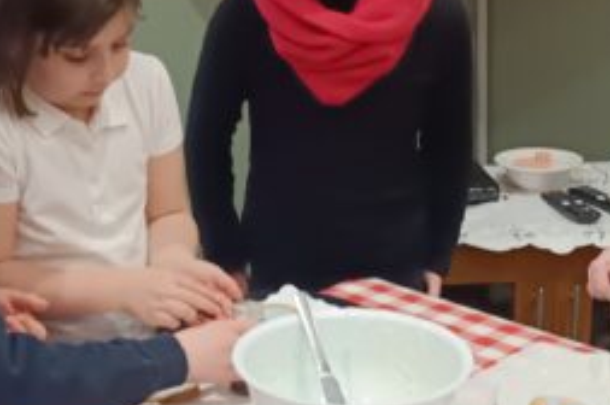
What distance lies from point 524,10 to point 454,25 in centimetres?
177

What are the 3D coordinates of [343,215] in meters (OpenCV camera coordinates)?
(0.07, 0.02, 2.13)

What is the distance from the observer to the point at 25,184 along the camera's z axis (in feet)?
5.67

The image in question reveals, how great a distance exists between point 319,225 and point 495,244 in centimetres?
70

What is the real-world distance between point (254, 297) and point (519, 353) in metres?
0.83

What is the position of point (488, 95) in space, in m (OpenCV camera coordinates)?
(0.58, -0.34, 3.97)

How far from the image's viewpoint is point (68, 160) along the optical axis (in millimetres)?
1752

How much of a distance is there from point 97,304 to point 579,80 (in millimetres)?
2400

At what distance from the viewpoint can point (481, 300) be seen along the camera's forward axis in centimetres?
353

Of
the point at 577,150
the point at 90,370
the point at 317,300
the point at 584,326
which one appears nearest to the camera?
the point at 90,370

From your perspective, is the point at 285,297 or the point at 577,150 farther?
the point at 577,150

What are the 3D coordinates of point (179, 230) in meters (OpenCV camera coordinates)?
(-0.19, 0.04, 1.91)

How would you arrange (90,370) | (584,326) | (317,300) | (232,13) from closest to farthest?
(90,370)
(317,300)
(232,13)
(584,326)

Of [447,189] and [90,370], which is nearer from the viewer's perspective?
[90,370]

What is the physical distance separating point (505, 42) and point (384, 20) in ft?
6.39

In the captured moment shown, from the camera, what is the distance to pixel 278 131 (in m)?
2.14

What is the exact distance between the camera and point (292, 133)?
6.97ft

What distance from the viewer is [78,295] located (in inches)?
65.5

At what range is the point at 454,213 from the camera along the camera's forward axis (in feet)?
7.27

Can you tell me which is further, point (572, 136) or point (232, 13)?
point (572, 136)

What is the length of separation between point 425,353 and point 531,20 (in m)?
2.63

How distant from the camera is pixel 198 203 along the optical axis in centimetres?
222

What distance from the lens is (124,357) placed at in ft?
4.31
